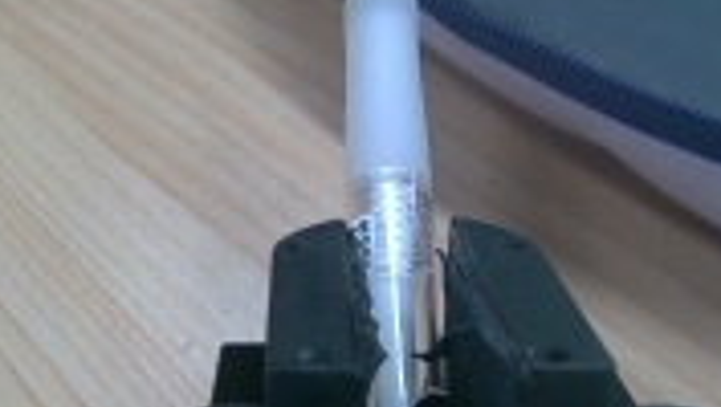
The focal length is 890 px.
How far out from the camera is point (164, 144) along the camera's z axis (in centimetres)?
19.6

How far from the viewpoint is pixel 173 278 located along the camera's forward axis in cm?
17.2

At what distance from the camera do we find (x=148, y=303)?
0.551 ft

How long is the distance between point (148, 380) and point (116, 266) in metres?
0.028

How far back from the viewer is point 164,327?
164mm

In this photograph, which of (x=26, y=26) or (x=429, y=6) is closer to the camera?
(x=429, y=6)

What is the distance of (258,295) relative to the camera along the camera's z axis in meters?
0.169

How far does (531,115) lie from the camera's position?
0.657 ft

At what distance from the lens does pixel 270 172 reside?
19.0cm

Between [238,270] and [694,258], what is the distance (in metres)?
0.088

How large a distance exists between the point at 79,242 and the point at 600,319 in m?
0.103

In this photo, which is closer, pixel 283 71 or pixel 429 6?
pixel 429 6

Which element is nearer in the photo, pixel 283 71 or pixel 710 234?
pixel 710 234

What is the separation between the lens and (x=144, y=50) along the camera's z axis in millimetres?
218

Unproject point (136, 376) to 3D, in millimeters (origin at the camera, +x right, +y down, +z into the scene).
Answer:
(-41, 31, 157)

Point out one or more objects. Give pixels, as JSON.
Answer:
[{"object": "clear pen", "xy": [384, 103]}]

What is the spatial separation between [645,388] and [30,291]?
116mm

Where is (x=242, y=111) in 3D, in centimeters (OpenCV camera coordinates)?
(-2.7, -2.1, 20.3)
